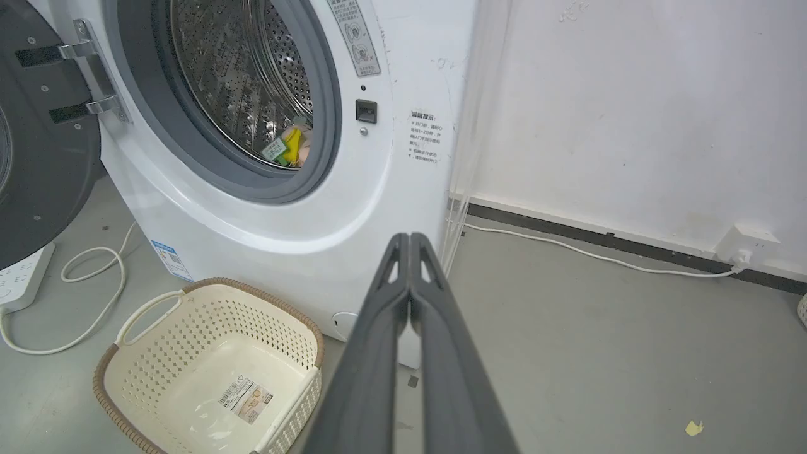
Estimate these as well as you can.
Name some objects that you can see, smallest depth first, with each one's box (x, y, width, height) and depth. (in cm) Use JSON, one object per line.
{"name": "beige plastic laundry basket", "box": [93, 278, 231, 176], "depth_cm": 58.1}
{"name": "white washing machine", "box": [0, 0, 476, 339], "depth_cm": 58.9}

